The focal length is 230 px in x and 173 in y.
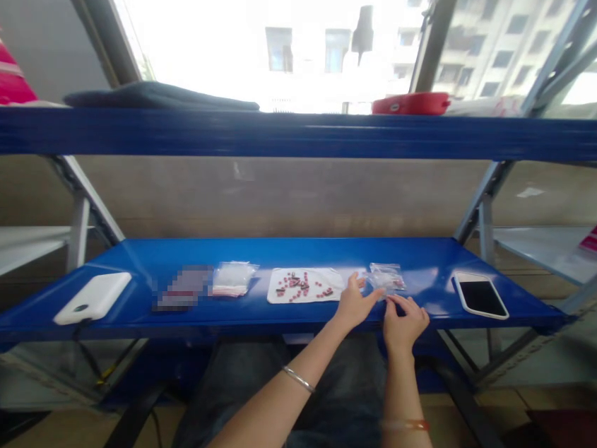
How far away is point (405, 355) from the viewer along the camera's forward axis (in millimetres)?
324

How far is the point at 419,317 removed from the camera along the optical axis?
0.375 metres

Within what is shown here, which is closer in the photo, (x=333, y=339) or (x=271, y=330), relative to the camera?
(x=333, y=339)

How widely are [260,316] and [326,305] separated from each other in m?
0.138

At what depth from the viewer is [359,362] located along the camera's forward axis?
0.425 meters

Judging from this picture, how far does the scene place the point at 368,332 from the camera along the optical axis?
1.773ft

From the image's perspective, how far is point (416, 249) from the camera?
0.763 m

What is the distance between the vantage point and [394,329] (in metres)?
0.354

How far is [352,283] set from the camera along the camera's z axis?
415 millimetres

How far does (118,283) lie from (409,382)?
0.606 m

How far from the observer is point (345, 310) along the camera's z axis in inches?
14.08

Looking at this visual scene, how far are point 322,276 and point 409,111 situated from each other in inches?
17.81

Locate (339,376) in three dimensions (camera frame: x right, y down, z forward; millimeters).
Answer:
(80, 391, 405)

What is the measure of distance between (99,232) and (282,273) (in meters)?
0.618

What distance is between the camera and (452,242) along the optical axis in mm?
764

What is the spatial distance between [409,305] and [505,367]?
490 millimetres

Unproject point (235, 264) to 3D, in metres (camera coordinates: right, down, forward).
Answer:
(-0.152, 0.133, 0.557)

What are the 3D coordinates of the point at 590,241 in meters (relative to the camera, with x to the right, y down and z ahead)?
(0.783, 0.060, 0.541)

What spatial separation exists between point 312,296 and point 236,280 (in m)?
0.178
